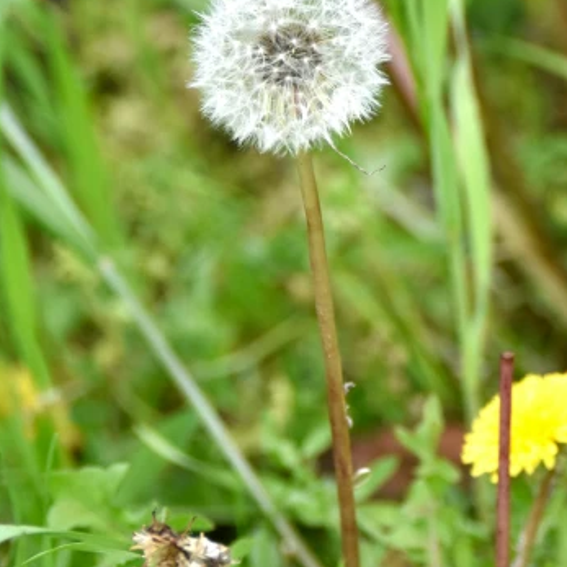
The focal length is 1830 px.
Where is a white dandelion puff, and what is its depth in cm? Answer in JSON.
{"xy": [290, 58], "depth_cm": 39.9}
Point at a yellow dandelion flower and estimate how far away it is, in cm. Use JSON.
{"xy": [536, 422], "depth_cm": 44.4}
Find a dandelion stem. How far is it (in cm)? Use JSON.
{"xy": [335, 401], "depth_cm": 42.0}
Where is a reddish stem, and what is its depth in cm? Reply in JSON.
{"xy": [504, 500], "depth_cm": 43.0}
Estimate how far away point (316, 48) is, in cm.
40.0
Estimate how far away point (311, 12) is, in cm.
40.6
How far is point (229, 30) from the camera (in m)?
0.406
